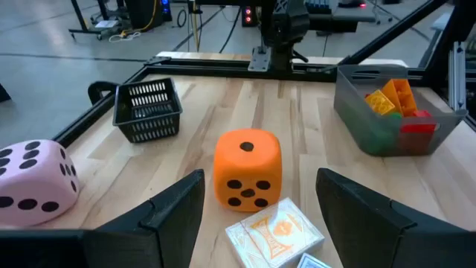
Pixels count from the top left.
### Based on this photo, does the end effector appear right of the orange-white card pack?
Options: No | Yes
No

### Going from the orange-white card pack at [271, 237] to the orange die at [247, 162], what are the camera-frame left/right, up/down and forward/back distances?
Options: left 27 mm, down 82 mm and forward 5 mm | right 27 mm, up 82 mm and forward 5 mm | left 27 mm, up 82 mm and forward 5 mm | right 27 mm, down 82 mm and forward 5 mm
left 27 mm, up 82 mm and forward 5 mm

